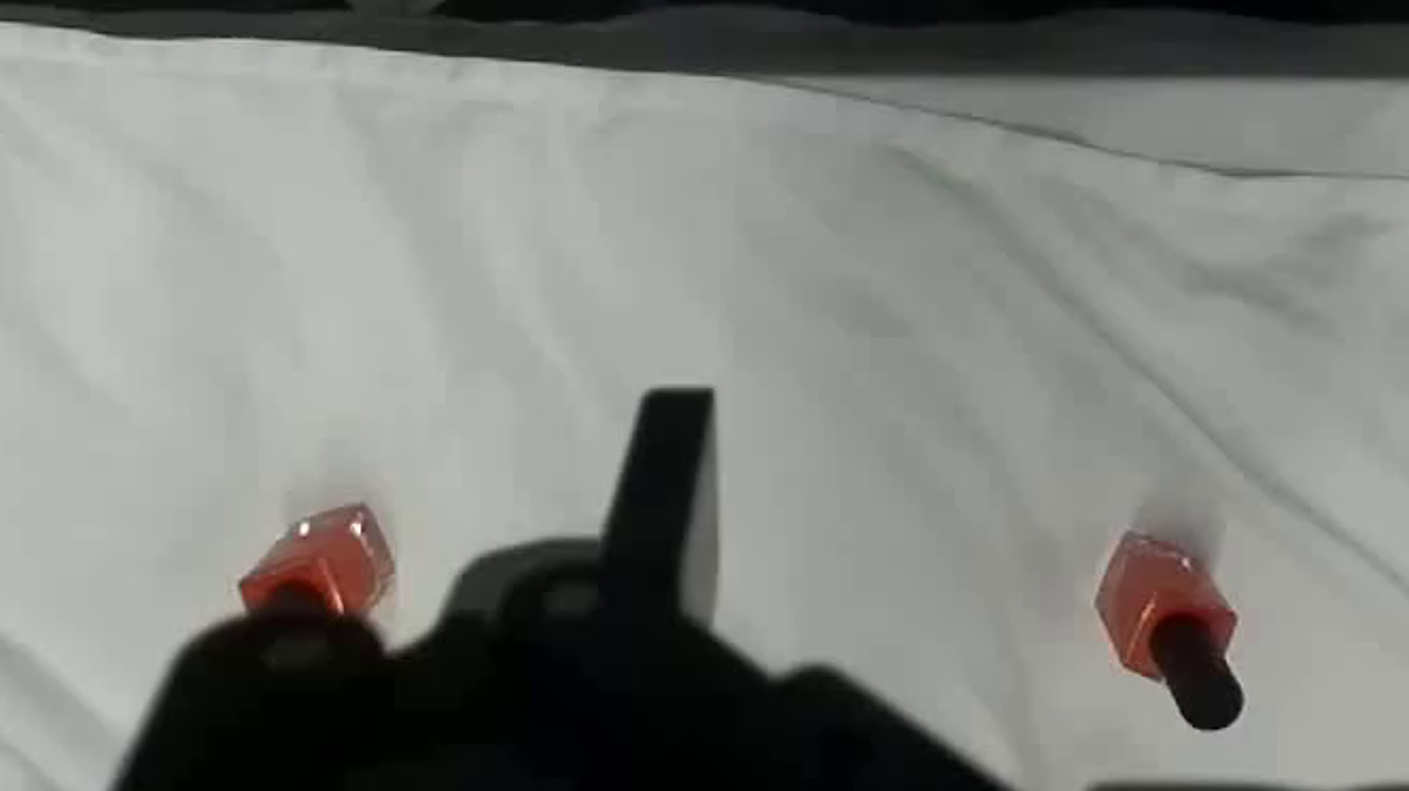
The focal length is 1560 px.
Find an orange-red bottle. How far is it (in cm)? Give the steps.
Location: (1168, 601)
Opposite edges: (1118, 662), (1225, 602)
Size in pixels = sqrt((1225 - 1118)^2 + (662 - 602)^2) = 123 px
Real size ≈ 3.6 cm
Distance = focal length * real size / size in pixels = 1560 * 3.6 / 123 = 45.7 cm
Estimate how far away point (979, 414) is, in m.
0.47
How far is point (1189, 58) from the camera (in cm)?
48.8
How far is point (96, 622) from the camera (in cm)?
48.0
